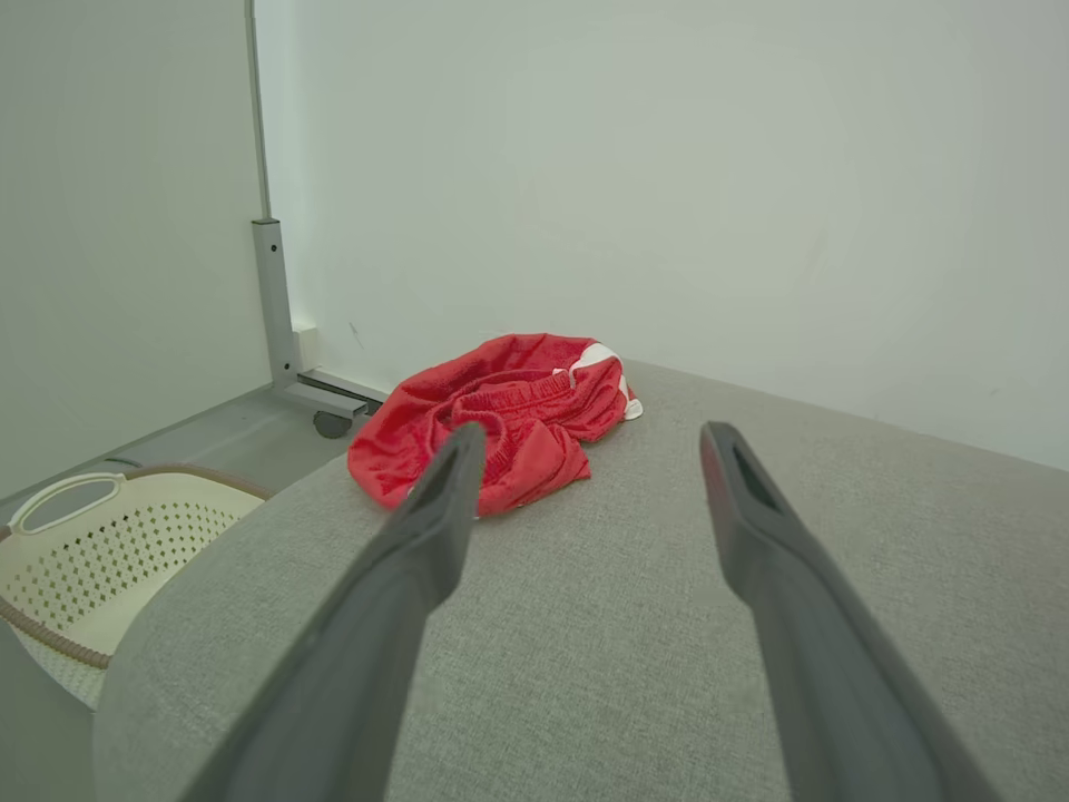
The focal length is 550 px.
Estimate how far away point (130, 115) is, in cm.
66.4
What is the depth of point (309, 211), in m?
0.949
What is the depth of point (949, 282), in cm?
62.2
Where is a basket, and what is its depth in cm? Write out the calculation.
Pixel: (86, 558)
Endpoints: (22, 643), (169, 465)
Apparent span = √((169 - 22)² + (643 - 465)²) = 231 px
Actual span ≈ 23.9 cm
Distance from the camera = focal length × actual span / apparent span = 550 × 23.9 / 231 = 56.9 cm
